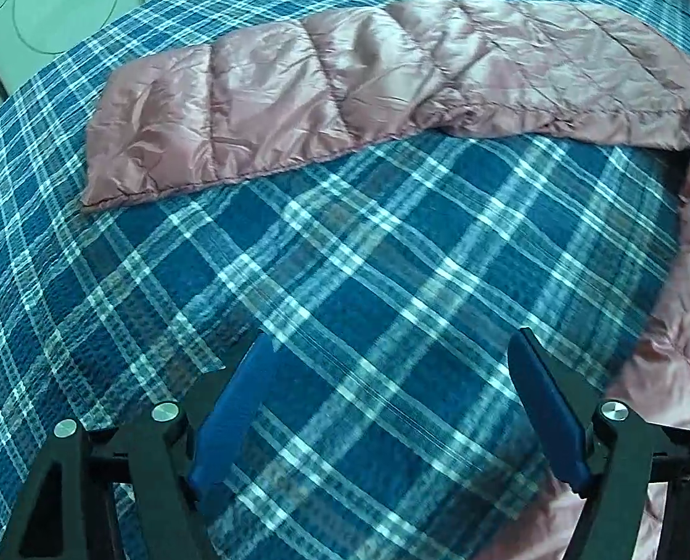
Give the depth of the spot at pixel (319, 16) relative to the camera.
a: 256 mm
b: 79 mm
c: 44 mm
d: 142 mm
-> a: 256 mm
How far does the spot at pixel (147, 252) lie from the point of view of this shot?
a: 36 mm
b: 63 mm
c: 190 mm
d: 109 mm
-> c: 190 mm
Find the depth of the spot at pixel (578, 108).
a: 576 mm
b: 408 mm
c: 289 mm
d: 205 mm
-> d: 205 mm
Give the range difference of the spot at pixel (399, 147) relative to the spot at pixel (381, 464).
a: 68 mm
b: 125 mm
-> a: 68 mm
